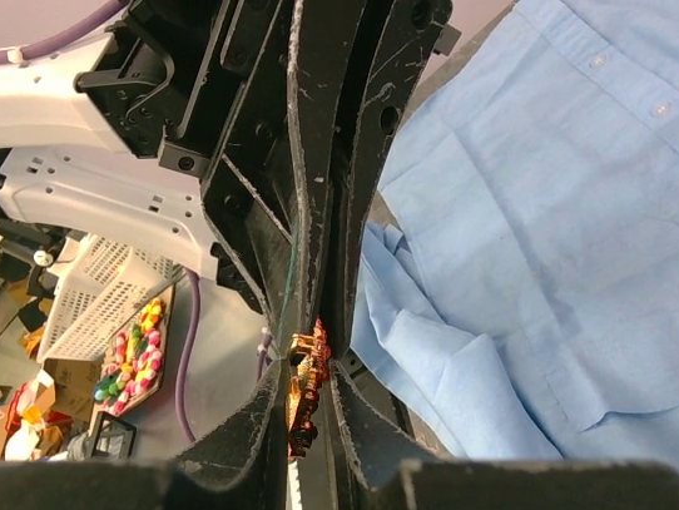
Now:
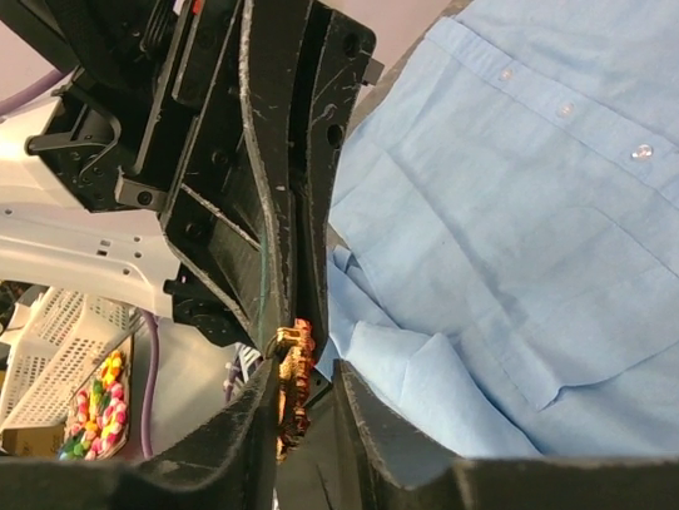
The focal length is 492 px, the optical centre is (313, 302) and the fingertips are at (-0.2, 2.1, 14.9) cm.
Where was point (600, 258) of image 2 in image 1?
[674, 281]
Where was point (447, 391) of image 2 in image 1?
[485, 397]
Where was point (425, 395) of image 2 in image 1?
[461, 397]
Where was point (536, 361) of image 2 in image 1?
[584, 379]
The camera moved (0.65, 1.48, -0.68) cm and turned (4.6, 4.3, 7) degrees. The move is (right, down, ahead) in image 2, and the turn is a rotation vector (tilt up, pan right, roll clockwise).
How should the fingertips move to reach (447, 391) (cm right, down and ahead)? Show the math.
In image 1: (485, 397)
Lens distortion: small
Without the rotation = (485, 397) rotated by (-4.6, -4.3, -7) degrees = (460, 416)
Parallax in y = 416 − 391 = 25 px
Pixels from centre = 416 − 302 = 114 px
Depth = (focal length × move down − pixels from centre × move ahead) ÷ parallax = (492 × 1.48 − 114 × (-0.68)) ÷ 25 = (728.16 − (-77.52)) ÷ 25 = 805.68 ÷ 25 = 32.2 cm
Right of the camera = (x − centre x) × depth ÷ focal length = (447 − 313) × 32.2 ÷ 492 = 8.8 cm
Down from the camera = (y − centre y) × depth ÷ focal length = (391 − 302) × 32.2 ÷ 492 = 5.8 cm
Offset = (right, down, depth) − fingertips = (8.8, 5.8, 32.2) − (-0.2, 2.1, 14.9) = (9.0, 3.7, 17.3) cm
Between the fingers? no
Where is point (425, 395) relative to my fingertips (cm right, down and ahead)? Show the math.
In image 1: (461, 397)
Lens distortion: small
Without the rotation = (461, 397) rotated by (-4.6, -4.3, -7) degrees = (437, 420)
Parallax in y = 420 − 395 = 25 px
Pixels from centre = 420 − 302 = 118 px
Depth = (focal length × move down − pixels from centre × move ahead) ÷ parallax = (492 × 1.48 − 118 × (-0.68)) ÷ 25 = (728.16 − (-80.24)) ÷ 25 = 808.4 ÷ 25 = 32.3 cm
Right of the camera = (x − centre x) × depth ÷ focal length = (425 − 313) × 32.3 ÷ 492 = 7.4 cm
Down from the camera = (y − centre y) × depth ÷ focal length = (395 − 302) × 32.3 ÷ 492 = 6.1 cm
Offset = (right, down, depth) − fingertips = (7.4, 6.1, 32.3) − (-0.2, 2.1, 14.9) = (7.6, 4.0, 17.4) cm
Between the fingers? no
